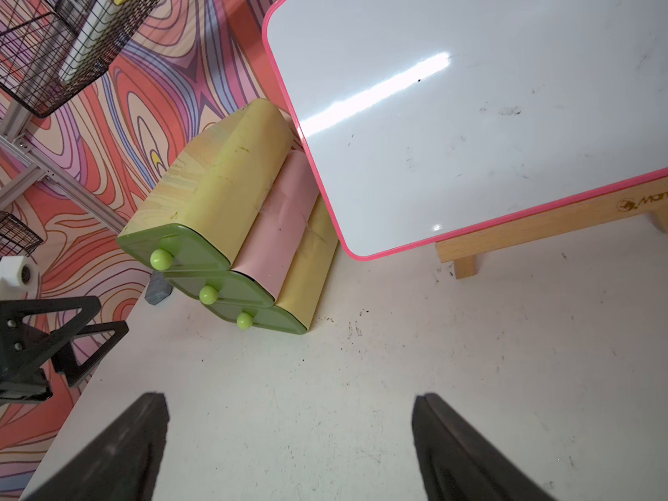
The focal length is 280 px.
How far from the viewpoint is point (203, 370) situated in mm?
447

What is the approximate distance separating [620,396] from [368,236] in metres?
0.227

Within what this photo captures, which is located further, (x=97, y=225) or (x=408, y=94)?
(x=97, y=225)

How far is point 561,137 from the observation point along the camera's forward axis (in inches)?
10.67

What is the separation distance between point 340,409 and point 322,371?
0.049m

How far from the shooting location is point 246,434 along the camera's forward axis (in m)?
0.342

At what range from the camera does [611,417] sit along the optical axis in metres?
0.230

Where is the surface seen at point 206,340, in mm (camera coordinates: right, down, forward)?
(-238, 155, 489)

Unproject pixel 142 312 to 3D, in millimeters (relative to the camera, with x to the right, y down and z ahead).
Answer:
(-515, 156, 685)

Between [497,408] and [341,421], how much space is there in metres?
0.144

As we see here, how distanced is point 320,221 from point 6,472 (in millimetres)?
828

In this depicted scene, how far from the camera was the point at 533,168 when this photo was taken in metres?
0.283

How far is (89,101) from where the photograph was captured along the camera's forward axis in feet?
1.648

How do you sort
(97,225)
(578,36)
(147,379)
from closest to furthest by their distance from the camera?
(578,36) < (147,379) < (97,225)

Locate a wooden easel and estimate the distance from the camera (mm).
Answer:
[557, 221], 277 mm

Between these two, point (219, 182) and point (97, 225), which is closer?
point (219, 182)

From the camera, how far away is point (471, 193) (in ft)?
0.993

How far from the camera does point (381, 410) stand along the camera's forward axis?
0.295m
